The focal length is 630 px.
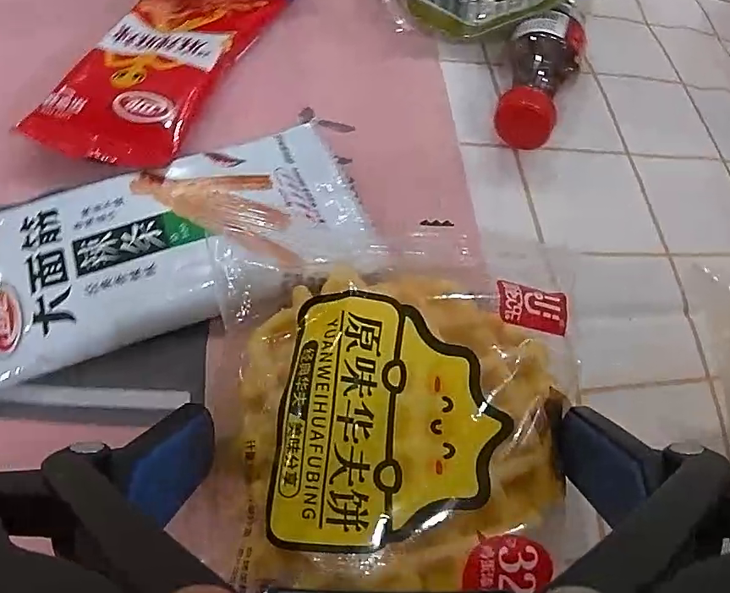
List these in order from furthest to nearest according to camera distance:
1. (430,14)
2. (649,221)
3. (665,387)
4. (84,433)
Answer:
(430,14), (649,221), (665,387), (84,433)

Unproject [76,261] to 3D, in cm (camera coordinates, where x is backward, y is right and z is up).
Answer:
(-16.9, -8.4, 0.9)

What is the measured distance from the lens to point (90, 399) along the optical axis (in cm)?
15.9

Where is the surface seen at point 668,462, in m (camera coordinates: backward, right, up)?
(-0.094, 0.050, -0.028)

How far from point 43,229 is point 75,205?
0.51 inches

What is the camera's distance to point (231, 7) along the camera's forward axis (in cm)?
23.8

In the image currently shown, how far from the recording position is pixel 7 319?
0.158 meters

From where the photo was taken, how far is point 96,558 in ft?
0.234

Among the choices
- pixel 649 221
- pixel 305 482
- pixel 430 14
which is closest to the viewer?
pixel 305 482

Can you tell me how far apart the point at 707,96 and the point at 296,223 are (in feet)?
0.694

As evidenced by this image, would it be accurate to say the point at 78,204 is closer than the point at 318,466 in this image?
No

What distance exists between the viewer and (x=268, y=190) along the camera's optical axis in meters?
0.188

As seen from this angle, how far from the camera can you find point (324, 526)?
4.42 inches

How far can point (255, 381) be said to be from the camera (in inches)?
4.91

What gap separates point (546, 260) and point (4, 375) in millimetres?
168

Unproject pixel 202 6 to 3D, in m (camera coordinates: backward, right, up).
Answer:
(-0.235, -0.068, 0.119)

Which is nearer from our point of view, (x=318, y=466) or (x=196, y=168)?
(x=318, y=466)

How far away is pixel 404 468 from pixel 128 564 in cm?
6.1

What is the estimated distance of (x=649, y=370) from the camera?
0.597 feet

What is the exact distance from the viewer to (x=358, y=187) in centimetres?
20.6

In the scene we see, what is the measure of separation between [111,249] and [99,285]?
0.013m

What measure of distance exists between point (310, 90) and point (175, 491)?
16.4cm

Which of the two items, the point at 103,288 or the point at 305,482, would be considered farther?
the point at 103,288
